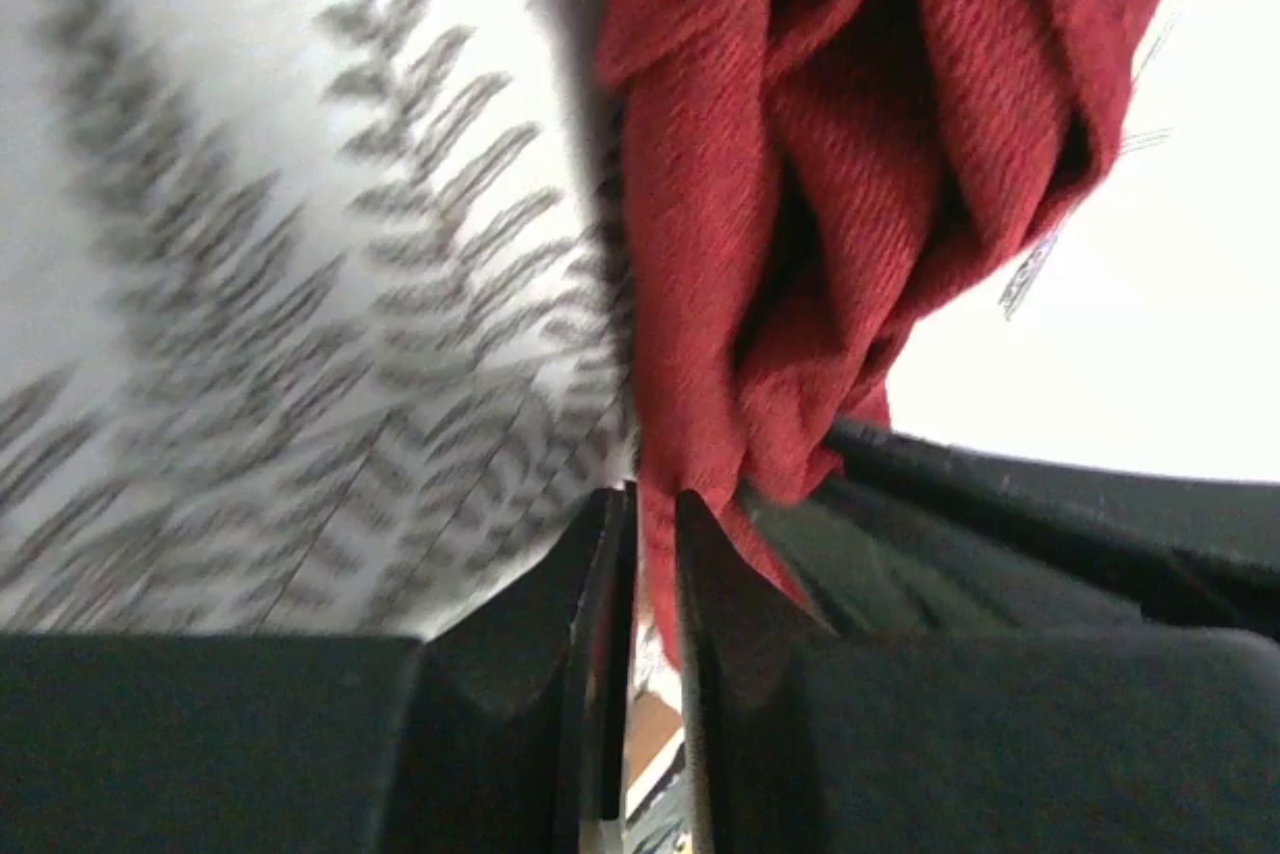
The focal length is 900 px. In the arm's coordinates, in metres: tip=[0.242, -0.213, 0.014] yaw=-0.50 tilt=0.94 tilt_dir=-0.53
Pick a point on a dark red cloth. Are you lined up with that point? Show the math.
Dark red cloth: at (873, 32)
Spot straight below the gripper: (646, 497)
Error right in the image ~ 0.016 m
Error up in the image ~ 0.082 m
Image right, in the arm's axes = (cos(yaw), sin(yaw)) = (cos(-0.50), sin(-0.50)) = (0.878, -0.479)
Image up, in the arm's axes = (-sin(yaw), cos(yaw)) = (0.479, 0.878)
Move = error right * image right + error up * image up = 0.016 * (0.878, -0.479) + 0.082 * (0.479, 0.878) = (0.053, 0.064) m
Goal = tip + move = (0.242, -0.213) + (0.053, 0.064) = (0.295, -0.149) m
Length of the move = sqrt(0.053**2 + 0.064**2) = 0.083 m
Lined up (within 0.02 m)? 0.083 >= 0.02, so no
